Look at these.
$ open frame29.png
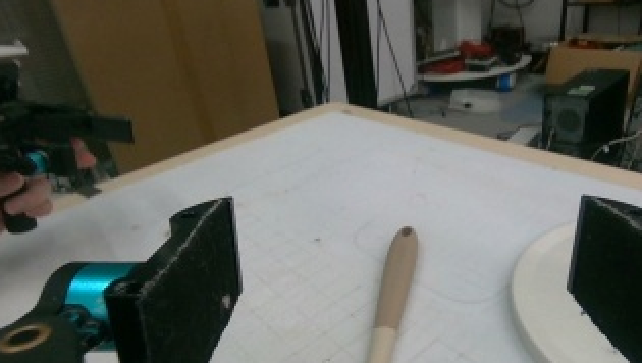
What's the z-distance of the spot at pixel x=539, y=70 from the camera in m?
3.02
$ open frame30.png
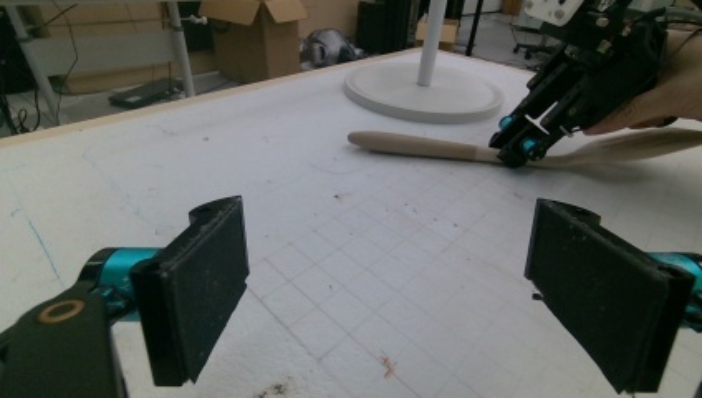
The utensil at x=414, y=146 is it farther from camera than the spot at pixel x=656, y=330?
Yes.
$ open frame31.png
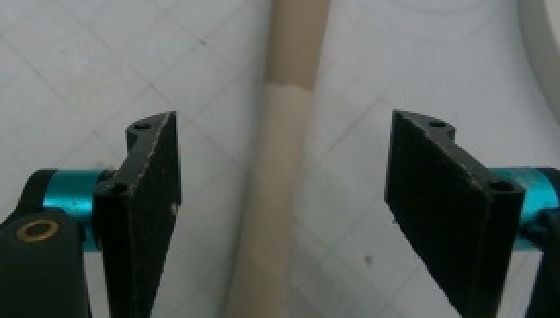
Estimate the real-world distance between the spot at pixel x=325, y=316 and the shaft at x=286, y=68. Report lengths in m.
0.08
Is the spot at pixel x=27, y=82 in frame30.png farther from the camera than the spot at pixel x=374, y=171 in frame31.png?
Yes.
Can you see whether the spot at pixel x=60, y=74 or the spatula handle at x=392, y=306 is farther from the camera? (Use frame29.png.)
spot at pixel x=60, y=74
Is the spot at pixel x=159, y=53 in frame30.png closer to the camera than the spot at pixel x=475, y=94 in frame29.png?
Yes.
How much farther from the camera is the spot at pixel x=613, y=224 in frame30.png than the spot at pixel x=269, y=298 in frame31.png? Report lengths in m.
0.14
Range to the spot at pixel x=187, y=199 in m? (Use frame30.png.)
0.26
